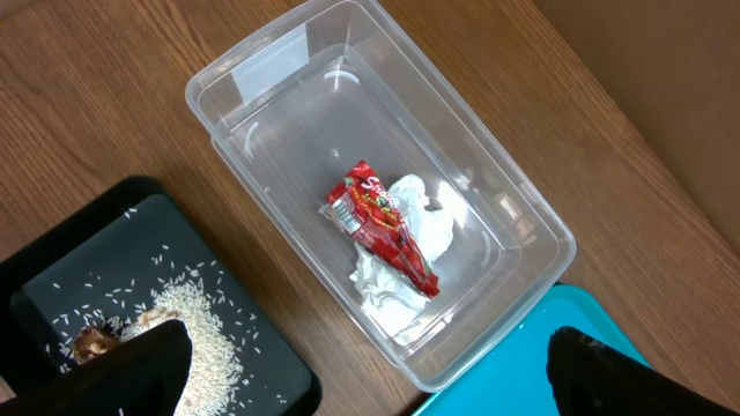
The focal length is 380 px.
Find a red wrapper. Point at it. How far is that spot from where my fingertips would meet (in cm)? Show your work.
Where the fingertips would meet: at (368, 342), depth ≈ 9.5 cm
Red wrapper: at (387, 225), depth ≈ 33.5 cm
Forward = object depth − fingertip depth = 33.5 − 9.5 = 24.0 cm
Right of the fingertips ≈ 1.5 cm
Down from the fingertips ≈ -1.9 cm
Total distance = √(forward² + right² + down²) = √(24.0² + 1.5² + (-1.9)²) = 24.1 cm
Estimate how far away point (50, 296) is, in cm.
34.5
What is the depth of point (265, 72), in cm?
35.1
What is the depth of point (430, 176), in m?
0.421
